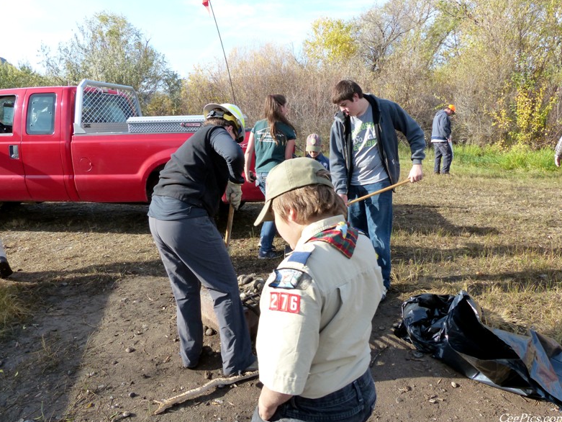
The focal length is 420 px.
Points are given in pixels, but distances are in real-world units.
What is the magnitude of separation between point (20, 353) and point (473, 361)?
320 centimetres

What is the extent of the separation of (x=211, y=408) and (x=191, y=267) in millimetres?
856

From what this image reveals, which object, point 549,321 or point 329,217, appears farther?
point 549,321

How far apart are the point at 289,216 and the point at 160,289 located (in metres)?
3.24

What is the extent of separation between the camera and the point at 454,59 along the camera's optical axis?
1987cm

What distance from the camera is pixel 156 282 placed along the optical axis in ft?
14.4

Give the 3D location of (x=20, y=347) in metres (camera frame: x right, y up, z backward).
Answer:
(-2.01, -1.05, -3.26)

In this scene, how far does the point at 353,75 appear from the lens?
62.0 feet

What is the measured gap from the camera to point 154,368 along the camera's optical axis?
2.97 metres

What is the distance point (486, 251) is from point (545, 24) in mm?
14198

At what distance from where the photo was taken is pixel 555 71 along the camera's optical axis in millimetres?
14849

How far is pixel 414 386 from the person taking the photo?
2.70 meters

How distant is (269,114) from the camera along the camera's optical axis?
438 cm

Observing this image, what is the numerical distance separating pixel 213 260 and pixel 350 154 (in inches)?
68.7

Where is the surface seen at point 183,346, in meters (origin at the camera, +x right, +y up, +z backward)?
(-0.67, -0.92, -2.88)

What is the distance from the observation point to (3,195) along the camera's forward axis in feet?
20.2

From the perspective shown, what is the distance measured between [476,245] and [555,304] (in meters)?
1.65

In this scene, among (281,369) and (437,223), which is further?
(437,223)

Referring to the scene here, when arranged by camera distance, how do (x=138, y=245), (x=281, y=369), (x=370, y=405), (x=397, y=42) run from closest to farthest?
(x=281, y=369) → (x=370, y=405) → (x=138, y=245) → (x=397, y=42)

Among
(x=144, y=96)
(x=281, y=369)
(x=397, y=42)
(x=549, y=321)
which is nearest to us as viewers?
(x=281, y=369)

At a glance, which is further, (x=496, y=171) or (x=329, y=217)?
(x=496, y=171)

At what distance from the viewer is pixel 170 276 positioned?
2712 mm

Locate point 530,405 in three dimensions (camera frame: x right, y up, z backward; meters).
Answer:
(1.48, -1.15, -2.49)
